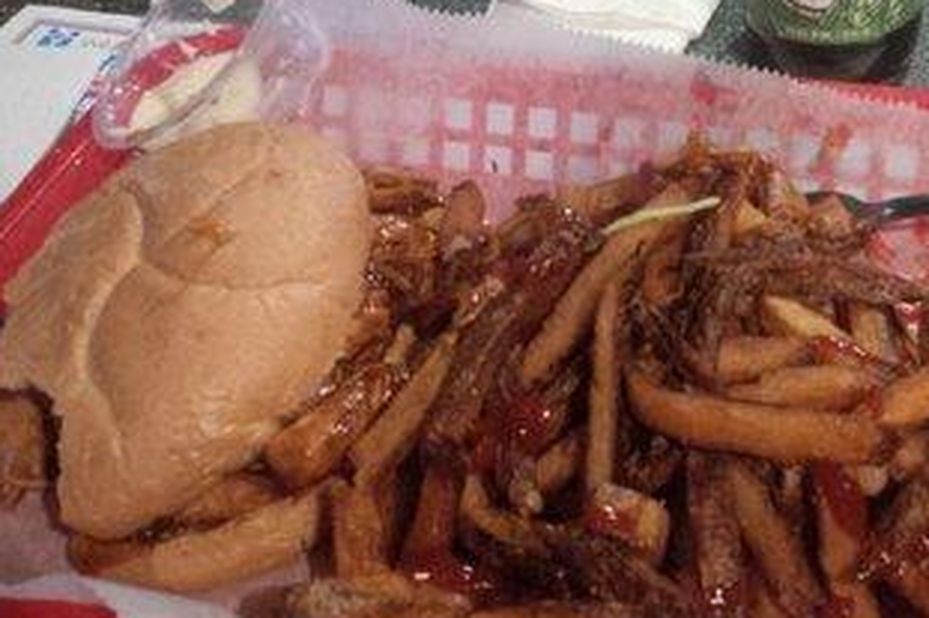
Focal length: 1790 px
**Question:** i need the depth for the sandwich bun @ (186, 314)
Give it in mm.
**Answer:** 430 millimetres

